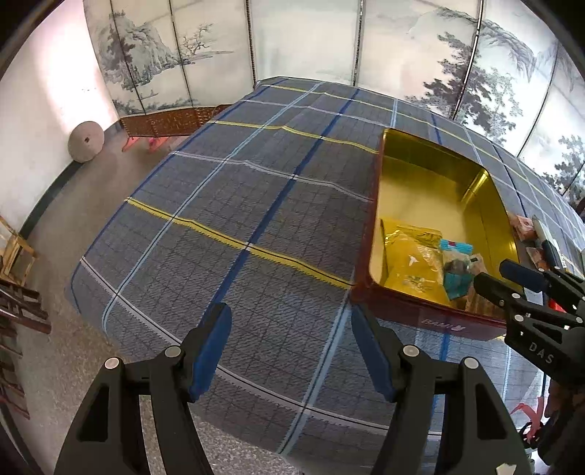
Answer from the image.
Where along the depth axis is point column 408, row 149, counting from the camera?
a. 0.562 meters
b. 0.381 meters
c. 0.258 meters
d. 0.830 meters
c

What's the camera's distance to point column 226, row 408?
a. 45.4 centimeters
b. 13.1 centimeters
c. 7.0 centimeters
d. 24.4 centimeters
b

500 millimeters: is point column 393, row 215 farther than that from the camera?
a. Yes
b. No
b

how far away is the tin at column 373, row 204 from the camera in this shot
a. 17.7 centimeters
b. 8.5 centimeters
a

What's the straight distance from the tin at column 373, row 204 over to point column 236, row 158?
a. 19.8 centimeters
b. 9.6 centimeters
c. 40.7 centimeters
a

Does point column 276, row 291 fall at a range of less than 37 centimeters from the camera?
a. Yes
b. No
a

